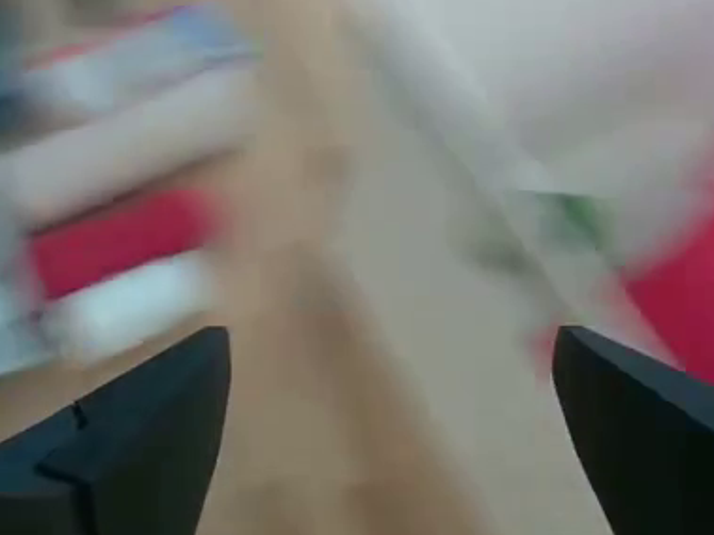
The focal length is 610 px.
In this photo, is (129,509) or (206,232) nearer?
(129,509)

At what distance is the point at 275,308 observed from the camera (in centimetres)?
37.1

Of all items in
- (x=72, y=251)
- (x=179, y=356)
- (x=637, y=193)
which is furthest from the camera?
(x=637, y=193)

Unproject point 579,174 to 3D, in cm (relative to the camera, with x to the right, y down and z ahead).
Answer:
(15.3, -6.4, 42.3)

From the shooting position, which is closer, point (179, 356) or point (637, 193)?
point (179, 356)

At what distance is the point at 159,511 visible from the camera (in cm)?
7.2

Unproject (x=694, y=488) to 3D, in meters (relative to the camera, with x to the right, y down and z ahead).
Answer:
(0.041, 0.027, 0.075)

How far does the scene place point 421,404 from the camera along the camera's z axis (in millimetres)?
358

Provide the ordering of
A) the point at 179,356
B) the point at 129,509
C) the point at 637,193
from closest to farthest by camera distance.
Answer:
1. the point at 129,509
2. the point at 179,356
3. the point at 637,193

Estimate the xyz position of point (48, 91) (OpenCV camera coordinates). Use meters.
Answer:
(-0.191, -0.109, 0.375)

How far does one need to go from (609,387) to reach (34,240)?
0.308 meters

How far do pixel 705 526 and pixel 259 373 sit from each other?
29.8 centimetres

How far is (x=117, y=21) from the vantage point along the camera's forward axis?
1.424 feet

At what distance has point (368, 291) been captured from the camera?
1.217ft

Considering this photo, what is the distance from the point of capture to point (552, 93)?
0.371m

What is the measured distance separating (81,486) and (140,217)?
0.302 metres

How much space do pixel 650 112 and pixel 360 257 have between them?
24.6 centimetres

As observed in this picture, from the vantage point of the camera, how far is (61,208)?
34.7 centimetres

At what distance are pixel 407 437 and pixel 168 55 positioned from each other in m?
0.289

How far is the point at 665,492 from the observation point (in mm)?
80

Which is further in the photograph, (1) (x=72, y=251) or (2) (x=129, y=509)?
(1) (x=72, y=251)

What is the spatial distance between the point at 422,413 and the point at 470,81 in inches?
7.38

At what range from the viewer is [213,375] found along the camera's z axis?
0.089 m
